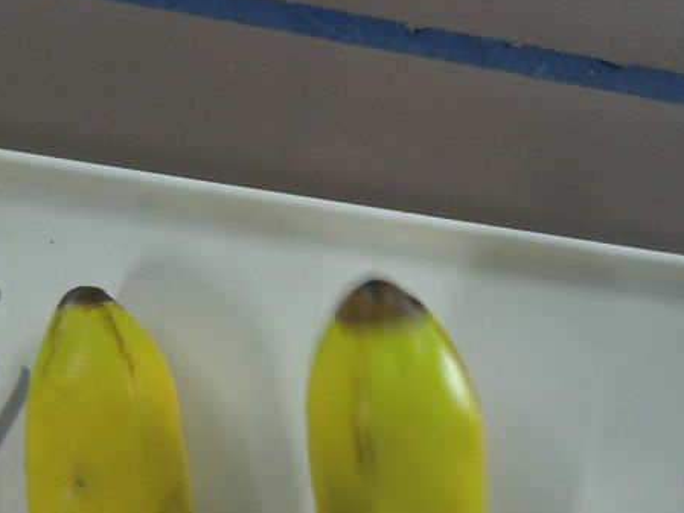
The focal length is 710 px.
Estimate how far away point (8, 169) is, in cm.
19.8
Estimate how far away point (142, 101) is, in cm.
20.9
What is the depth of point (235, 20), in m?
0.214
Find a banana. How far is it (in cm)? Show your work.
Pixel: (104, 440)
Edges: (26, 422), (178, 414)
Span in the image = √((178 − 26)² + (422 − 414)²) = 152 px
Actual span ≈ 3.5 cm
Distance = focal length × actual span / span in the image = 710 × 3.5 / 152 = 16.3 cm
